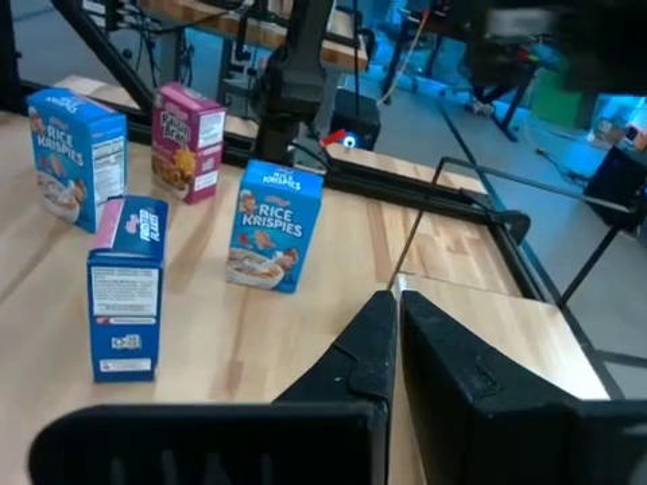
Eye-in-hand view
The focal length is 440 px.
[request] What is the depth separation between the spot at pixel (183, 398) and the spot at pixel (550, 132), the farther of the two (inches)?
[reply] The gap is 150.2 in.
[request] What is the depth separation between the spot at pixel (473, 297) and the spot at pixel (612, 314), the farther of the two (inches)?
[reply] The gap is 67.5 in.
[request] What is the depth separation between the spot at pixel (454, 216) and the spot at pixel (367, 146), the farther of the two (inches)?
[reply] The gap is 57.3 in.
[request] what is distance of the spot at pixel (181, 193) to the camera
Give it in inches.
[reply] About 21.6 in from the camera.
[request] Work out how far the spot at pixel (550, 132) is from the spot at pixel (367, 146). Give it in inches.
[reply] The distance is about 115.2 in.
